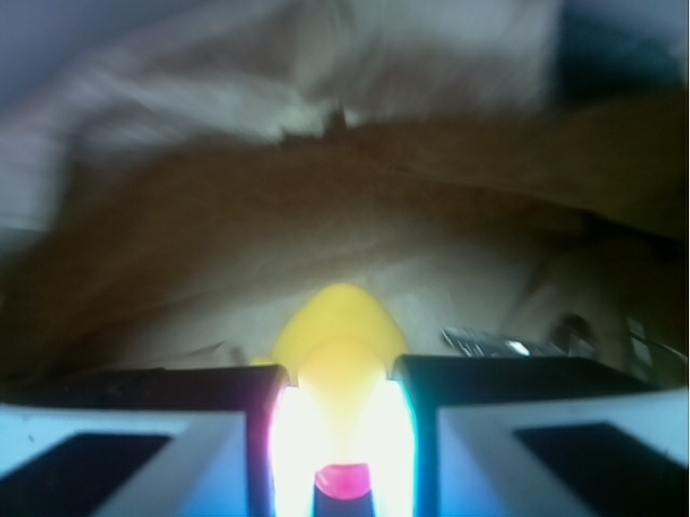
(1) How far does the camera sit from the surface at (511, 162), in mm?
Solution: Around 85 mm.
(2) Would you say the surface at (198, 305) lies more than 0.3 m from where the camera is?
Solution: no
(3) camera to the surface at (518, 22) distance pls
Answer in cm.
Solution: Approximately 4.9 cm.
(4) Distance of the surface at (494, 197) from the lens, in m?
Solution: The camera is 0.137 m from the surface at (494, 197).
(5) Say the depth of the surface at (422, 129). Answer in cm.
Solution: About 8.1 cm from the camera.
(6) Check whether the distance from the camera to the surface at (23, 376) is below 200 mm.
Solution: yes
